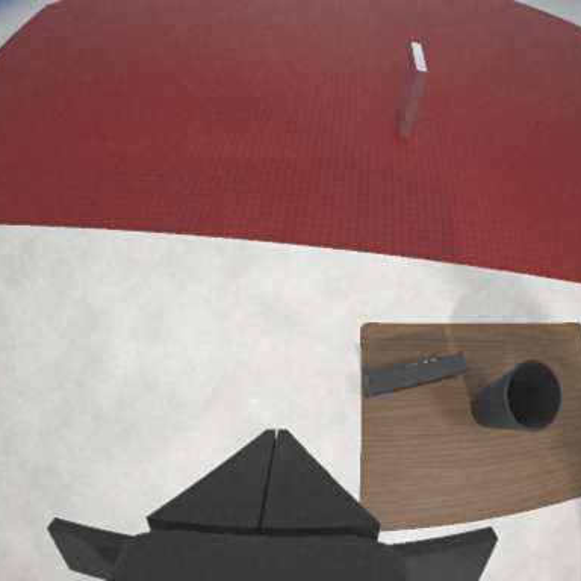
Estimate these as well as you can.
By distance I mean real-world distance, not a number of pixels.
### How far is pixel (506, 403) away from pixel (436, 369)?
0.095 meters

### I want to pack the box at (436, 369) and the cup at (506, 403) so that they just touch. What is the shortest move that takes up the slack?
0.033 meters

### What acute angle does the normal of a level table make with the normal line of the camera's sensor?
24 degrees

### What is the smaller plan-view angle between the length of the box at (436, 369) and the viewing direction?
85 degrees

